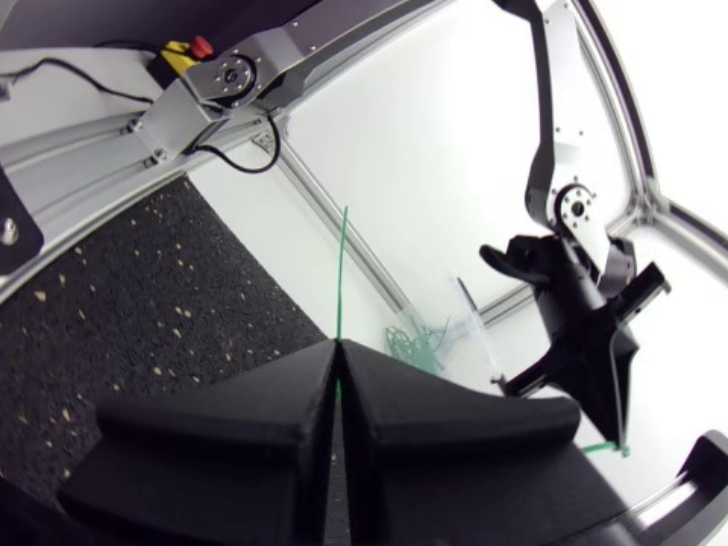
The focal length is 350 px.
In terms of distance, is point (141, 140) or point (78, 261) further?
point (141, 140)

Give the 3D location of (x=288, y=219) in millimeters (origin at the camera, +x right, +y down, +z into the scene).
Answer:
(-127, -91, 572)

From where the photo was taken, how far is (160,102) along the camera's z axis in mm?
247

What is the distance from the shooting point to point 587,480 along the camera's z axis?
0.03 m

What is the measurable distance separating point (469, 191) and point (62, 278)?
0.75 metres

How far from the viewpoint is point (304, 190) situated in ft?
2.29

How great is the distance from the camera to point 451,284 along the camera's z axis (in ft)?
2.09

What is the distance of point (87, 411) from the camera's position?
0.424 feet

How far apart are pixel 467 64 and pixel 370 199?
371mm

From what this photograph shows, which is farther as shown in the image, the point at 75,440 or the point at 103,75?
the point at 103,75

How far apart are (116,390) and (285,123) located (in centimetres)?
61.3

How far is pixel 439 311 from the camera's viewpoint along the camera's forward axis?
0.61 m

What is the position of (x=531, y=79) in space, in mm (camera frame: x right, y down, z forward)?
(380, -420, 611)

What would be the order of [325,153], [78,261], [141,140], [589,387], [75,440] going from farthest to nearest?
[325,153]
[141,140]
[589,387]
[78,261]
[75,440]

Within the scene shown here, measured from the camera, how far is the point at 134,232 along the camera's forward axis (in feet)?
0.75

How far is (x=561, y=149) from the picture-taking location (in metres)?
0.23

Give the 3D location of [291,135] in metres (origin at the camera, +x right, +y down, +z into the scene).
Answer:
(-0.150, -0.290, 0.676)

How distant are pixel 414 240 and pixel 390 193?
0.13 metres

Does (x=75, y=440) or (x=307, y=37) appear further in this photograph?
(x=307, y=37)

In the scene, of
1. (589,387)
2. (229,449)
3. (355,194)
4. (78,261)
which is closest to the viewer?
(229,449)

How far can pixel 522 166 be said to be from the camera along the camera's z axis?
2.335 feet

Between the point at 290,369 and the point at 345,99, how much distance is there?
26.88 inches

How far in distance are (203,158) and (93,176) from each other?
0.20m
